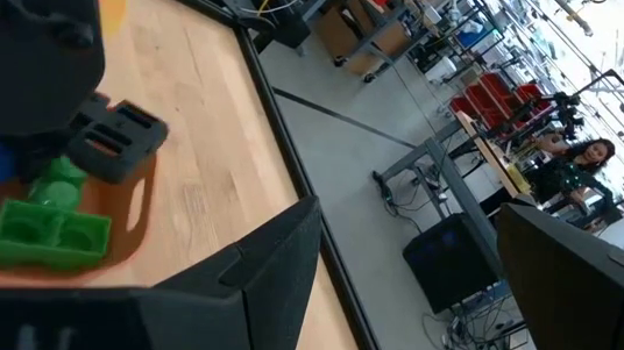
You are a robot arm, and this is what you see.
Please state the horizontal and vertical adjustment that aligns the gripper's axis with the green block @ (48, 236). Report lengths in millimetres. The sideways and vertical offset from the gripper's axis to the green block @ (48, 236) is 230 mm to the left and 92 mm down.
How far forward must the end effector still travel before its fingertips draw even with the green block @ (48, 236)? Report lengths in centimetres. The green block @ (48, 236) is 12.1 cm ahead.
